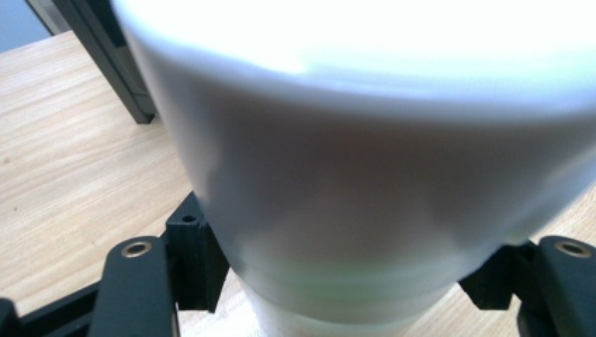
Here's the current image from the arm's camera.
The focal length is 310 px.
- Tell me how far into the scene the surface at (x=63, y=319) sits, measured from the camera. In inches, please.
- 2.5 inches
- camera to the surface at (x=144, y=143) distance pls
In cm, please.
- 26.2 centimetres
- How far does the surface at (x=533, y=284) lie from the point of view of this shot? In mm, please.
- 66 millimetres
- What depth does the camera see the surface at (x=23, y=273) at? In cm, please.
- 19.2 centimetres
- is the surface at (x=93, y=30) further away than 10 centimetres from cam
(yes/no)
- yes
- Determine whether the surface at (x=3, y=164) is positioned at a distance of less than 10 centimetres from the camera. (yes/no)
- no
